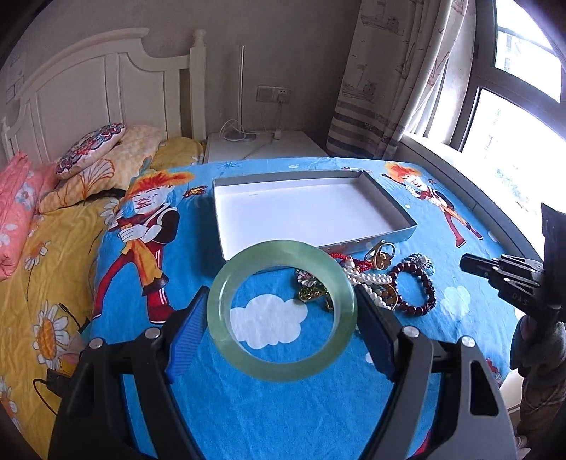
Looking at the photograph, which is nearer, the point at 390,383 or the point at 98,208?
the point at 390,383

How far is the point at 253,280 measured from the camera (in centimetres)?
24.2

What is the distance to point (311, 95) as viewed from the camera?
100.6cm

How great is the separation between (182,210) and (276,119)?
3.115ft

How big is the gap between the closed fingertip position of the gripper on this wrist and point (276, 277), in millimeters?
119

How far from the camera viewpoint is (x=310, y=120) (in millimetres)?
1112

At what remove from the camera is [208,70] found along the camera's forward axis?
0.789 metres

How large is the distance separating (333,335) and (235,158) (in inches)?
31.69

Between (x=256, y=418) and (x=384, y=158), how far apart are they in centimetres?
85.2

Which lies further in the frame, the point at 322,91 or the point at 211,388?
the point at 322,91

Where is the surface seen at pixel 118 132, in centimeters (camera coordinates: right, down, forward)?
(-69.2, -42.6, 65.1)

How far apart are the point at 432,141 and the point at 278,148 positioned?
0.689 meters

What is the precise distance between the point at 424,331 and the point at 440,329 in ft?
0.095

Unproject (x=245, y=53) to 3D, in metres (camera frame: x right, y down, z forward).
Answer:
(-0.176, -0.862, 0.775)

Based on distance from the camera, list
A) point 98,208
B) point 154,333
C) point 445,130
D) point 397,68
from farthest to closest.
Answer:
point 445,130 > point 397,68 > point 98,208 > point 154,333

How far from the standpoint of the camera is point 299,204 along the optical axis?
34.9cm

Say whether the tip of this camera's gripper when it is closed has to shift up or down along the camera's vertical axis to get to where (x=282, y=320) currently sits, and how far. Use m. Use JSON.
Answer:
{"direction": "down", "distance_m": 0.055}

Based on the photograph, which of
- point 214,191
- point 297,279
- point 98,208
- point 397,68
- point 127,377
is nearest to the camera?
point 127,377

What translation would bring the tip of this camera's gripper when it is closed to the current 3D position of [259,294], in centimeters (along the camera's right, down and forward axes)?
(-2.5, 3.2, 10.0)

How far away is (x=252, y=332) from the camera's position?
19.8cm

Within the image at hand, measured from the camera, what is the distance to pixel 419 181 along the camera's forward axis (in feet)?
1.653

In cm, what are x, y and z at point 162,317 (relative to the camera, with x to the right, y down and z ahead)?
(-12.6, 8.9, 19.2)

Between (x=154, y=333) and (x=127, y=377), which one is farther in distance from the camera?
(x=127, y=377)

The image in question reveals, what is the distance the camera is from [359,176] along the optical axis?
0.416 m

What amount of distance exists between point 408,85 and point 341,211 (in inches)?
23.97

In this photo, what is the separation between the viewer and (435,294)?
0.243 metres

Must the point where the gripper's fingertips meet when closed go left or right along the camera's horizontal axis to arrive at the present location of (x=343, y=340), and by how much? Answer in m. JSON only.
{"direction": "right", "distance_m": 0.029}
